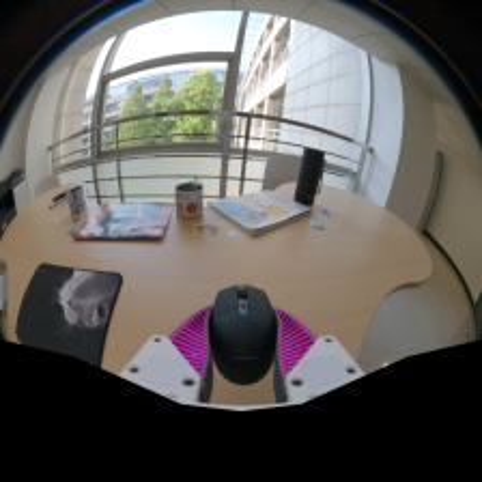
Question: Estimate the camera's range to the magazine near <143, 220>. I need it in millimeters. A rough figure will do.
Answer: 440 mm.

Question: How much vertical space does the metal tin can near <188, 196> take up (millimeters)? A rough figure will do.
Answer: 83 mm.

